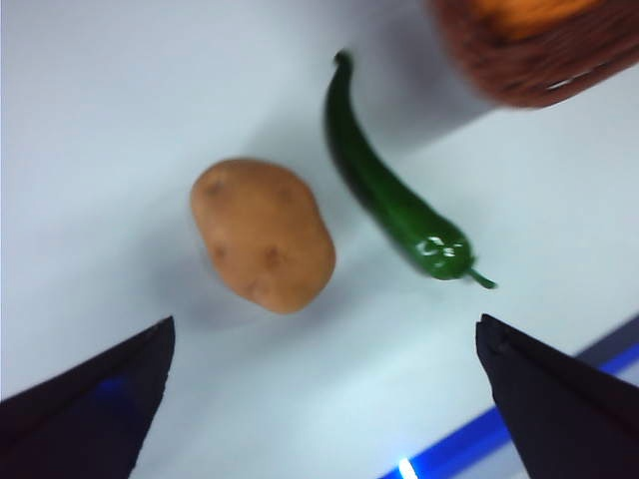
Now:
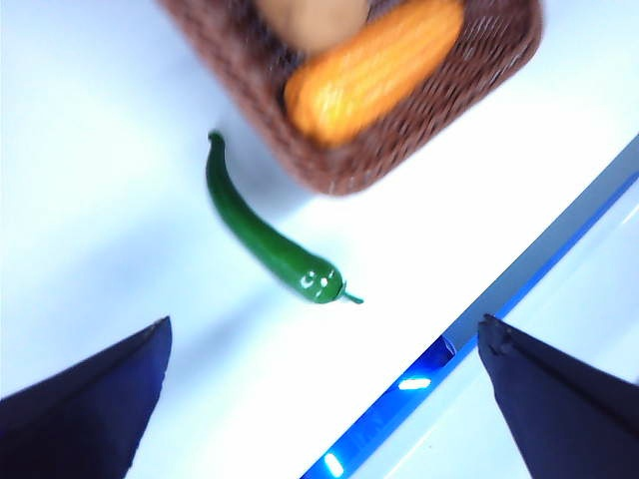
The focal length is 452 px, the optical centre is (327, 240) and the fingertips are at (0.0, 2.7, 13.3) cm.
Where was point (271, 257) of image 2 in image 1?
[387, 211]
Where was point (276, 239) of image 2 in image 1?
[396, 191]
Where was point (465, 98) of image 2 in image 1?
out of view
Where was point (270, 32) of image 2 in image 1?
out of view
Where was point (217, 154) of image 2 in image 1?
[343, 77]
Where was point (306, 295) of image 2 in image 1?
[422, 265]
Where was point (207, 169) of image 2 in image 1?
[329, 93]
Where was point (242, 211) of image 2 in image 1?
[361, 151]
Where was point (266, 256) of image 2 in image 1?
[381, 208]
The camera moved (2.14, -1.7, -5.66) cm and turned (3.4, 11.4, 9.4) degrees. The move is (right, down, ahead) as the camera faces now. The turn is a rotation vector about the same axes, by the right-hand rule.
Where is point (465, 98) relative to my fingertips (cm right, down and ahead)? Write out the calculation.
Match in image 1: out of view, so can't triangulate
Depth ~ 28.1 cm
Right of the camera = (x - centre x) * depth / focal length = (465 - 327) * 28.1 / 452 = 8.6 cm
Down from the camera = (y - centre y) * depth / focal length = (98 - 240) * 28.1 / 452 = -8.8 cm
Offset = (right, down, depth) - fingertips = (8.6, -8.8, 28.1) - (0.0, 2.7, 13.3) = (8.6, -11.5, 14.8) cm
Between the fingers? no
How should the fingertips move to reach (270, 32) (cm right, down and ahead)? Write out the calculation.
Match in image 1: out of view, so can't triangulate
Depth ~ 30.5 cm
Right of the camera = (x - centre x) * depth / focal length = (270 - 327) * 30.5 / 452 = -3.8 cm
Down from the camera = (y - centre y) * depth / focal length = (32 - 240) * 30.5 / 452 = -14.0 cm
Offset = (right, down, depth) - fingertips = (-3.8, -14.0, 30.5) - (0.0, 2.7, 13.3) = (-3.8, -16.7, 17.2) cm
Between the fingers? no
